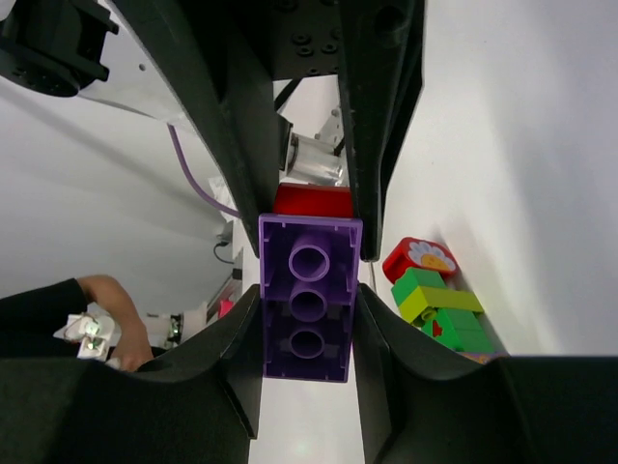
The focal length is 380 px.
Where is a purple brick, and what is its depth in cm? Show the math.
Location: (310, 255)
Opposite edges: (260, 295), (354, 300)
Apparent size = sqrt((354 - 260)**2 + (300 - 295)**2) = 94 px
Real size ~ 3.1 cm
Distance from the camera = focal length * real size / apparent size = 380 * 3.1 / 94 = 12.5 cm
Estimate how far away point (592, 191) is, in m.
0.255
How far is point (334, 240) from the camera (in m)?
0.124
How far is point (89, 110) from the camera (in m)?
0.988
